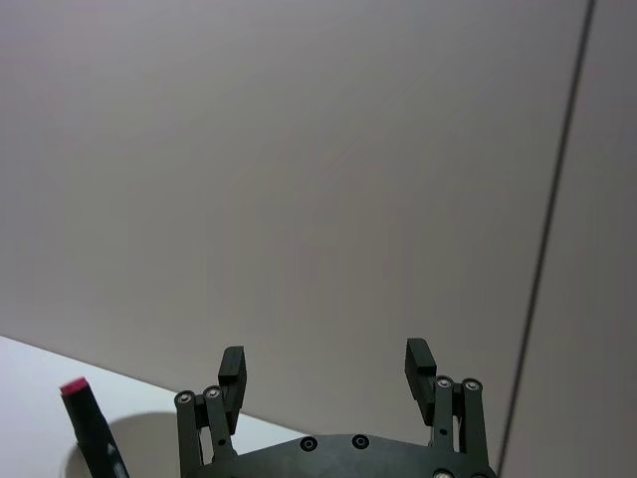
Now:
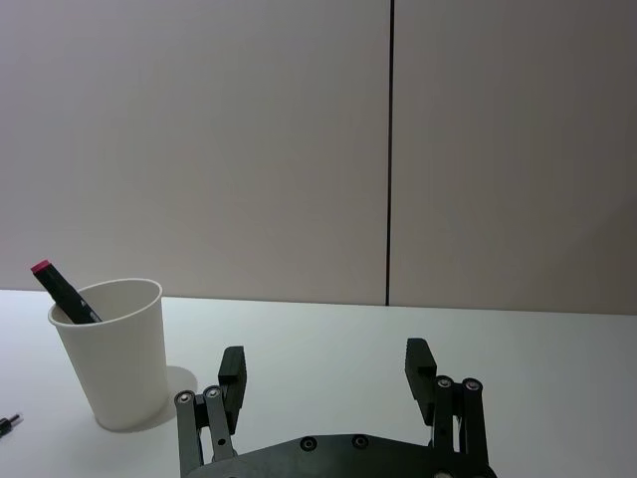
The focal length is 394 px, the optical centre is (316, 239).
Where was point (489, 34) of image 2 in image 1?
out of view
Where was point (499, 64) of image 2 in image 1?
out of view
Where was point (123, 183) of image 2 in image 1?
[199, 265]
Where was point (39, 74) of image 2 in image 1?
[144, 138]
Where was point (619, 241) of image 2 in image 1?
out of view
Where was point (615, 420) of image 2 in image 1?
out of view
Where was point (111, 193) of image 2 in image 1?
[183, 273]
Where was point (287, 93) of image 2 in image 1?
[411, 200]
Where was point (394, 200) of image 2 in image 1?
[528, 355]
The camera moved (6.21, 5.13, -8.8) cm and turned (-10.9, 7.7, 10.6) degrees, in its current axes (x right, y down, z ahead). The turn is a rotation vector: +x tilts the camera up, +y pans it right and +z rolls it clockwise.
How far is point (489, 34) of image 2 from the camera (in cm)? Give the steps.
In image 1: out of view, so can't triangulate
Depth ≈ 41.4 cm
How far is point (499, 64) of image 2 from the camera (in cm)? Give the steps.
In image 1: out of view, so can't triangulate
Depth ≈ 42.2 cm
